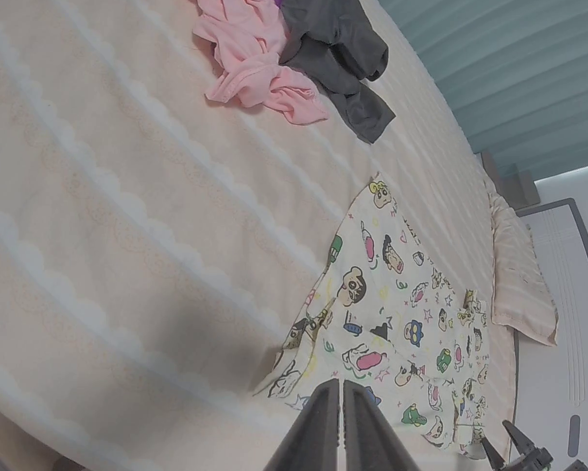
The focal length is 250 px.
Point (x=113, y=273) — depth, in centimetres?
16.0 cm

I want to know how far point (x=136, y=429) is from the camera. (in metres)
0.134 m

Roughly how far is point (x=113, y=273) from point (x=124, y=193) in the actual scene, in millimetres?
60 mm

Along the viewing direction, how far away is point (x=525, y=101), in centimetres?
96.9 cm

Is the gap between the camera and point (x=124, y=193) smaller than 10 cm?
no

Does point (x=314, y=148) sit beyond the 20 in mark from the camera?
no

